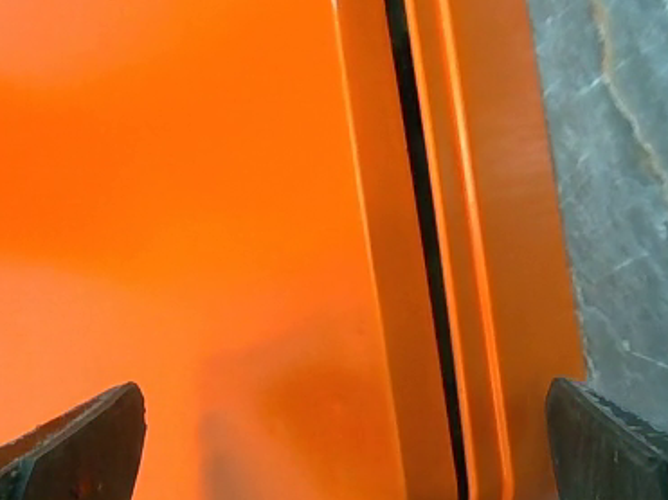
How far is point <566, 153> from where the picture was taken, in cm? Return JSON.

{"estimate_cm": 18.8}

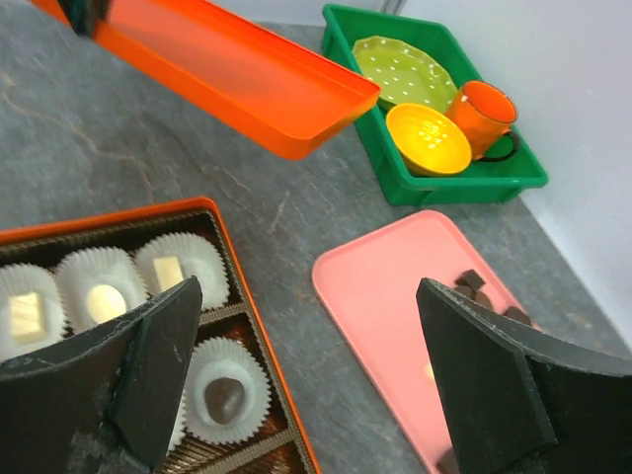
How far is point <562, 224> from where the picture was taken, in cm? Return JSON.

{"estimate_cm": 57.2}

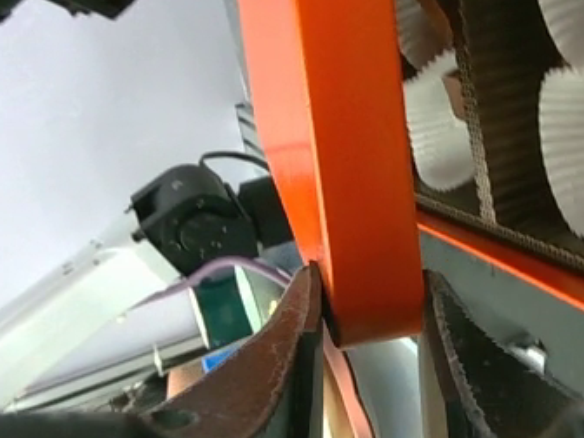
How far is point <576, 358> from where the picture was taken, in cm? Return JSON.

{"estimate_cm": 29.3}

